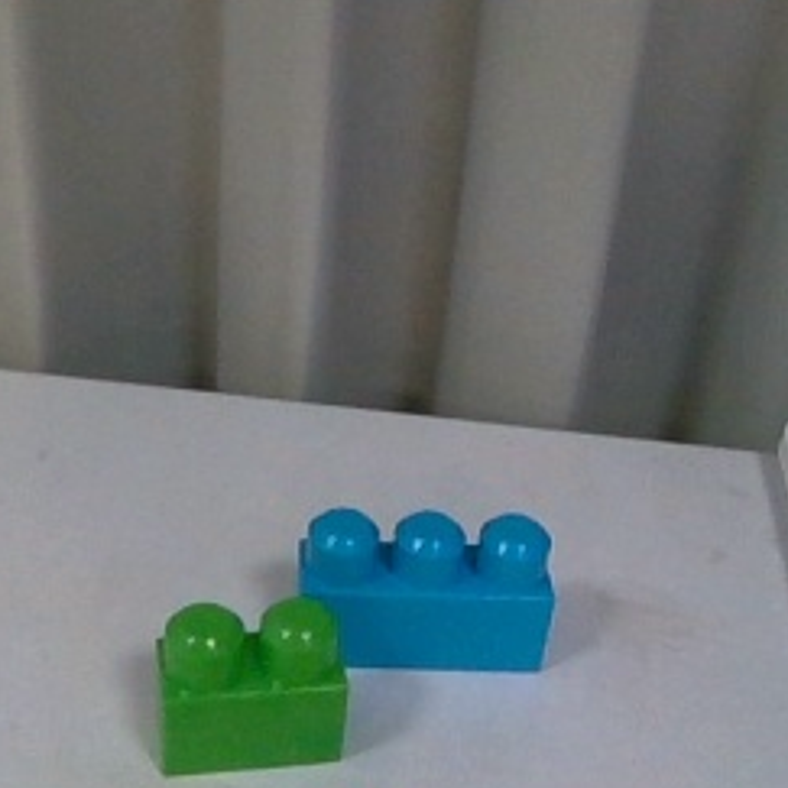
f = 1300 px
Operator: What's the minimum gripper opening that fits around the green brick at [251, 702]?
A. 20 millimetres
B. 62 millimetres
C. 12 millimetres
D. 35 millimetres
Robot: B. 62 millimetres
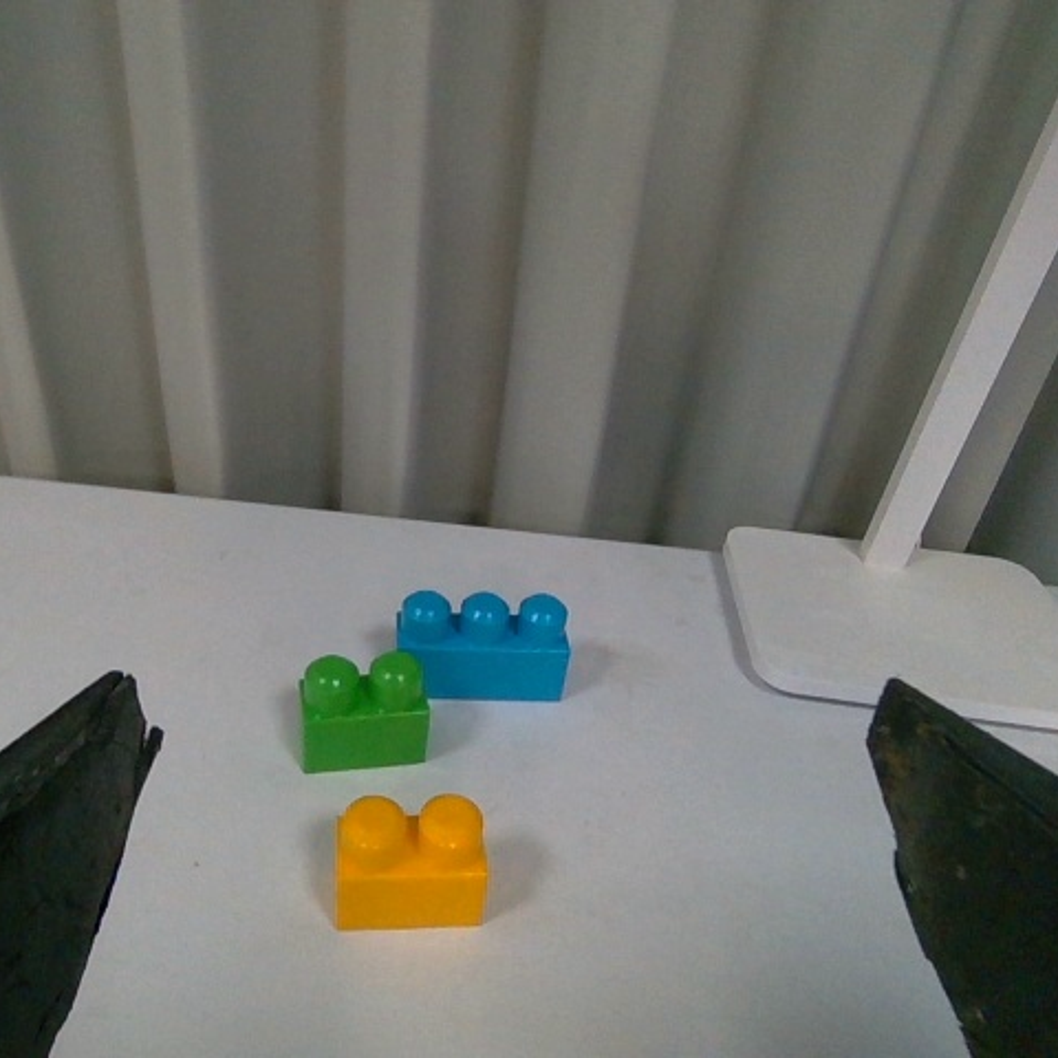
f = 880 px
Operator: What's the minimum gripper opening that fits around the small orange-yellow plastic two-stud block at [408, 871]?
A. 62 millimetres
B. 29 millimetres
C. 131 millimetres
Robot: A. 62 millimetres
